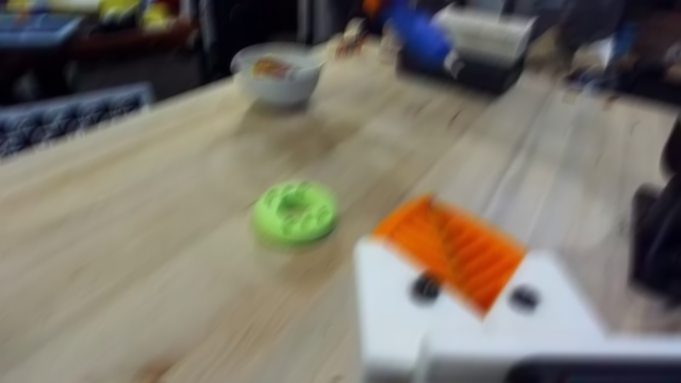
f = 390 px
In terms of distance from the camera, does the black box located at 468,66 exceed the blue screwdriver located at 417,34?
yep
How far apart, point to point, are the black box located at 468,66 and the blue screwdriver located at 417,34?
around 29.4 cm
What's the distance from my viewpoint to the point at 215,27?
around 250.5 cm
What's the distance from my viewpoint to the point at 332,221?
around 41.3 cm
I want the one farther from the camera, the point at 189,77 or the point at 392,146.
the point at 189,77
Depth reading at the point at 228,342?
around 31.3 cm
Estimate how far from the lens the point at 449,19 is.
around 81.2 cm
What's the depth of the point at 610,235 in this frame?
around 44.9 cm
